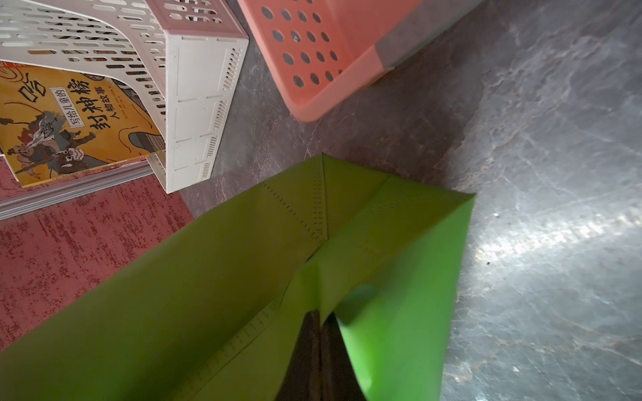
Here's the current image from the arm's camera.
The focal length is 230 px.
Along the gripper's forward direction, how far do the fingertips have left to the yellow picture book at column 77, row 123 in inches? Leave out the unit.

9.3

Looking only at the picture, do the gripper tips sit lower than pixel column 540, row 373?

no

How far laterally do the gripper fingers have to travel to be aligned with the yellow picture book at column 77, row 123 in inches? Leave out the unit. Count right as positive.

-12.5

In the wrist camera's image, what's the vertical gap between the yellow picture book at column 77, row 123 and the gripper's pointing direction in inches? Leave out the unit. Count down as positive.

-1.5

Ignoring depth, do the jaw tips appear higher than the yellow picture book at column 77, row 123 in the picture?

no

